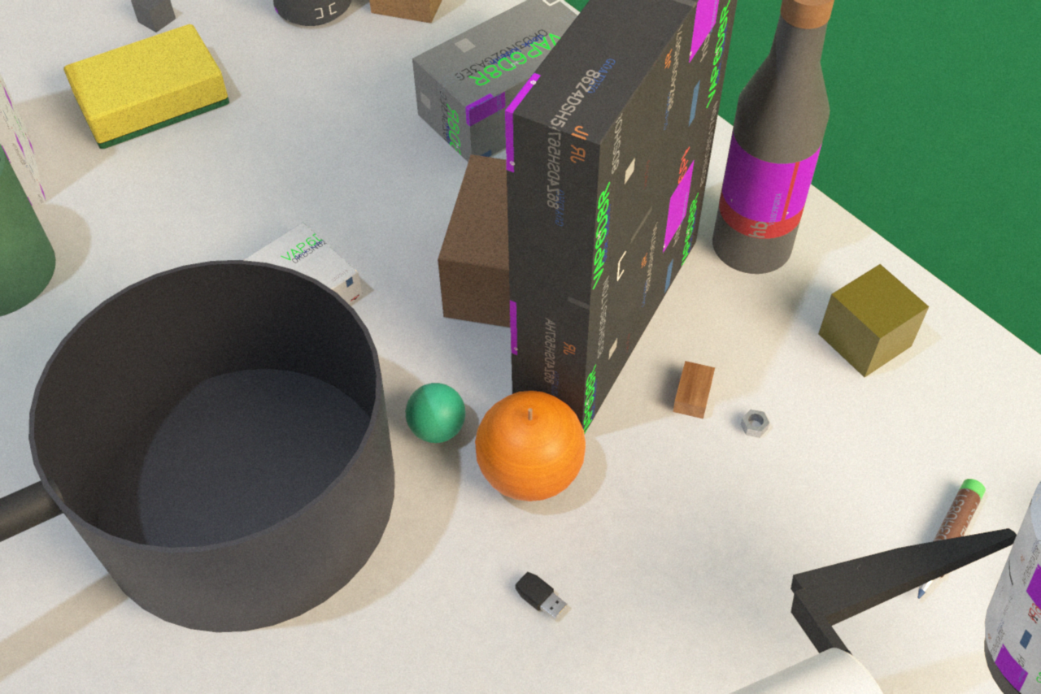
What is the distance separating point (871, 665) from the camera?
705mm

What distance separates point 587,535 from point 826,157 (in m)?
0.754

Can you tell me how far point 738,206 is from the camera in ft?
2.729

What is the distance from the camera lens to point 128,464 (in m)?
0.784

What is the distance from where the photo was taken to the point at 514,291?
0.702 metres

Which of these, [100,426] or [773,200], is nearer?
[100,426]

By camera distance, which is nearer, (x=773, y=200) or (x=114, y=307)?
(x=114, y=307)

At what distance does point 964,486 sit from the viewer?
2.496 ft

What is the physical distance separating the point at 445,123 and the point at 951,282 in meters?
0.652

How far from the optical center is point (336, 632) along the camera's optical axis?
71.9 centimetres

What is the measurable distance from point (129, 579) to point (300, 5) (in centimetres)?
54.7

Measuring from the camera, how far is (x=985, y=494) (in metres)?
0.771

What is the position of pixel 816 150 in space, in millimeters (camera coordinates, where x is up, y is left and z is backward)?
(130, -197, -792)

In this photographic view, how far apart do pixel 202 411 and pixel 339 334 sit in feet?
0.408

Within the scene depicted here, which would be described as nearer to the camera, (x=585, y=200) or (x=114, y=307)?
(x=585, y=200)

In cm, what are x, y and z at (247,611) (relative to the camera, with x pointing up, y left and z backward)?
(-15.5, 16.0, -69.8)

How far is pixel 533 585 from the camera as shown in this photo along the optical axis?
0.725 m
